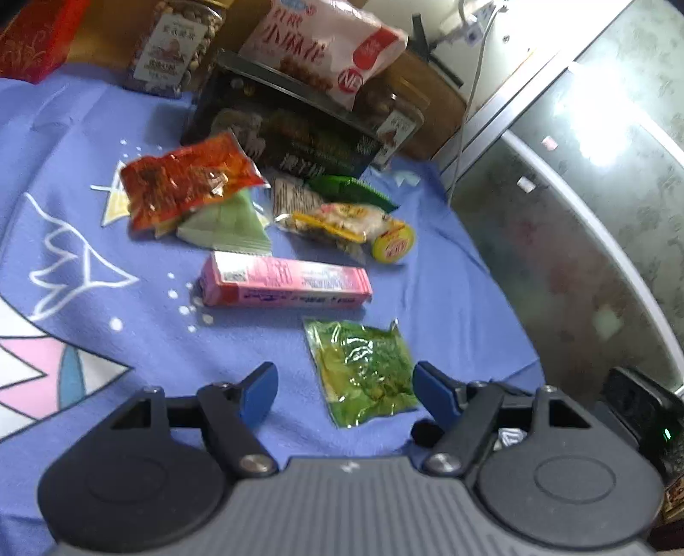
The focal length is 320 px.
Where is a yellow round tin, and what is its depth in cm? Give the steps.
Location: (393, 244)
Edge pixels: (380, 262), (406, 223)
Size in pixels = sqrt((406 - 380)**2 + (262 - 223)**2) = 47 px
True size ~ 4.6 cm
Depth = focal length * true size / size in pixels = 320 * 4.6 / 47 = 31.3 cm
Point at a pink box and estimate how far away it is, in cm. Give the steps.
Location: (284, 280)
Edge pixels: (285, 258), (285, 307)
Size in pixels = 307 - 258 = 49 px
True size ~ 2.9 cm
Depth = focal length * true size / size in pixels = 320 * 2.9 / 49 = 18.9 cm
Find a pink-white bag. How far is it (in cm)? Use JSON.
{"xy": [329, 47], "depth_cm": 34.5}
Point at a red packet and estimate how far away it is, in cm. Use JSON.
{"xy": [188, 180], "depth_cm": 17.4}
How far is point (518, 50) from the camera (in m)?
0.504
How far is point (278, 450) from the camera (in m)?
0.133
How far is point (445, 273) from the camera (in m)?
0.401
